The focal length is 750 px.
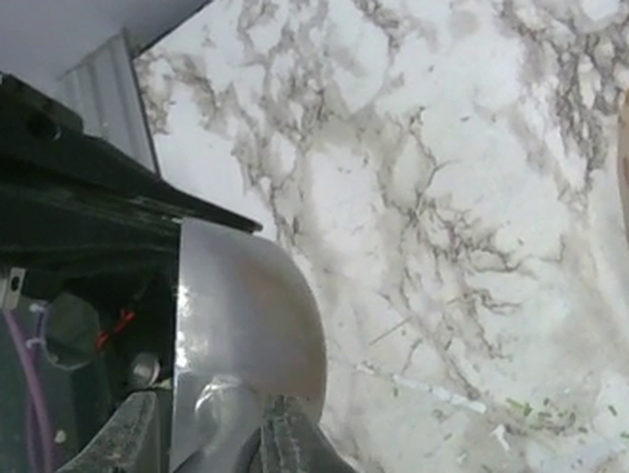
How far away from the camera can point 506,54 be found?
54.0 cm

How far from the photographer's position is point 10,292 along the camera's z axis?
265mm

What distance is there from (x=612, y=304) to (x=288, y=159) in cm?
26.7

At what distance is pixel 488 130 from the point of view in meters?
0.521

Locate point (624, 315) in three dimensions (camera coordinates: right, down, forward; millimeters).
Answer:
(171, 45, 428)

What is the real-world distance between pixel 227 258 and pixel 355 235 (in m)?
0.341

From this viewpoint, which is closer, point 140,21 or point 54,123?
point 54,123

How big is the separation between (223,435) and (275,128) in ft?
1.585

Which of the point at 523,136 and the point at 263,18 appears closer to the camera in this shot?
the point at 523,136

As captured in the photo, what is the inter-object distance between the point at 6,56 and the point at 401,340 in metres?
0.522

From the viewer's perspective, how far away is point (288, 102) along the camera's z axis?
2.042 ft

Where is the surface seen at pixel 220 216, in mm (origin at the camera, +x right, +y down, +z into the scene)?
(-31, -6, 243)

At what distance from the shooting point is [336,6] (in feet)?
2.104

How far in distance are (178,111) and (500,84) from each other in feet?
0.959

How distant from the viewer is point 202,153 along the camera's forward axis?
2.119 feet

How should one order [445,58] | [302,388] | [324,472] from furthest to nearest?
1. [445,58]
2. [302,388]
3. [324,472]

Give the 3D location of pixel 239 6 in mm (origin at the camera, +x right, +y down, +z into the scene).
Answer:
(-70, -208, 703)

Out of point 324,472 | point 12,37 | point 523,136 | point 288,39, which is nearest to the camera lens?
point 324,472

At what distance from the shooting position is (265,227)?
1.895 ft

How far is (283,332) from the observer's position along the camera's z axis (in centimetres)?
19.5

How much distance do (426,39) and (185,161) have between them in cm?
22.1

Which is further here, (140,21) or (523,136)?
(140,21)

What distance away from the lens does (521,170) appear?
497 mm
